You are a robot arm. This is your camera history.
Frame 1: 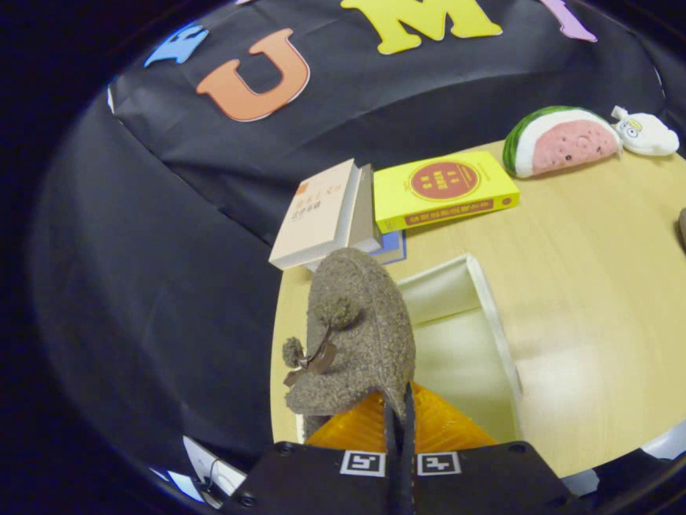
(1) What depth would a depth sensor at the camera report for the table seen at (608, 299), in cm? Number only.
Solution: 19.1
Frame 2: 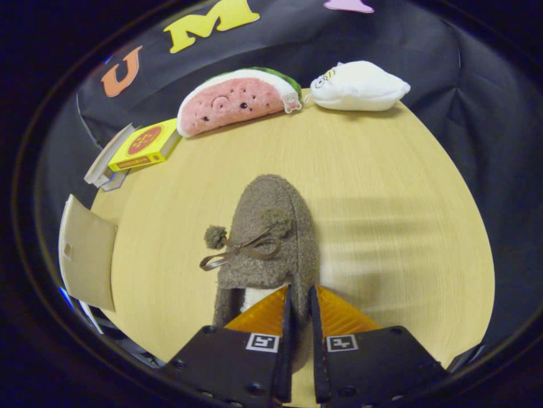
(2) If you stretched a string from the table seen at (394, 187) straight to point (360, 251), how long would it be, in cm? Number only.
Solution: 10.4
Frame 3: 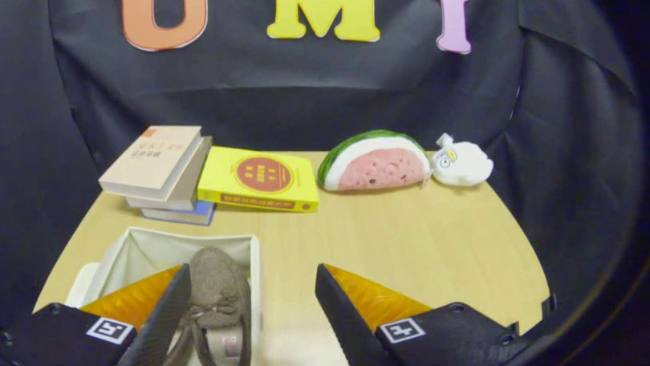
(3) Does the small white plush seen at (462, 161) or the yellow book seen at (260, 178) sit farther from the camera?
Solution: small white plush
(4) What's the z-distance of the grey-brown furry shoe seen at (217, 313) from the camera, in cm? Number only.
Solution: 26.0
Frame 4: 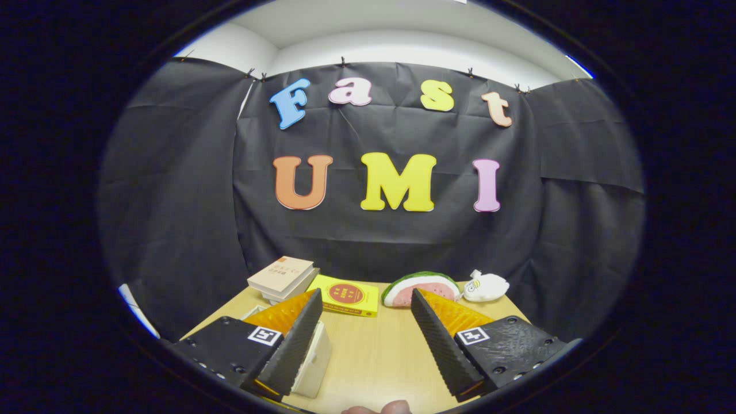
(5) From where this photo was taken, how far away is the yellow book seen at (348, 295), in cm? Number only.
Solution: 59.7
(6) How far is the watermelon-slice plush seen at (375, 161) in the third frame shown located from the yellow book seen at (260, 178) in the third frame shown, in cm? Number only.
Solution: 27.4
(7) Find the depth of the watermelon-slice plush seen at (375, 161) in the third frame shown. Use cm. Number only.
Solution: 61.2
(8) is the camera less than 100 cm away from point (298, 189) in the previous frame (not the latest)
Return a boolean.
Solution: true
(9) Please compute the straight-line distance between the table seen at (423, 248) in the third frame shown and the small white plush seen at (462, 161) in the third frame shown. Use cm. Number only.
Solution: 32.0
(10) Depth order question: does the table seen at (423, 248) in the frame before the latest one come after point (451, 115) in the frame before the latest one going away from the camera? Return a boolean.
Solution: false
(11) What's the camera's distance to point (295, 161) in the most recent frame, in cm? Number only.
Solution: 88.3
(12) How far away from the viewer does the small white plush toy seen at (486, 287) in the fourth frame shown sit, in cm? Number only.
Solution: 56.1
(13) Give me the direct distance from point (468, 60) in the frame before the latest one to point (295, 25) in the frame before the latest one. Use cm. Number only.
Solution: 68.1
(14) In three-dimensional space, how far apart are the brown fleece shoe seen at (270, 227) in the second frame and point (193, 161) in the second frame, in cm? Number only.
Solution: 27.8
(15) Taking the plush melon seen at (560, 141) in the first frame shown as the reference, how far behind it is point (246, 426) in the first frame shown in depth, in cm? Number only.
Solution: 39.6
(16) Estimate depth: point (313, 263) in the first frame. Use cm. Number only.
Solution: 48.7
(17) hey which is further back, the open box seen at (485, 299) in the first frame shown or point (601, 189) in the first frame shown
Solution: point (601, 189) in the first frame shown
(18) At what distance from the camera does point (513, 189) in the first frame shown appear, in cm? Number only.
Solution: 35.8
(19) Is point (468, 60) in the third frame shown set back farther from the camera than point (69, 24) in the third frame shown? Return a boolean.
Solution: true
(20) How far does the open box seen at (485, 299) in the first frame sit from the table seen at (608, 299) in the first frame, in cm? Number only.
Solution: 23.3
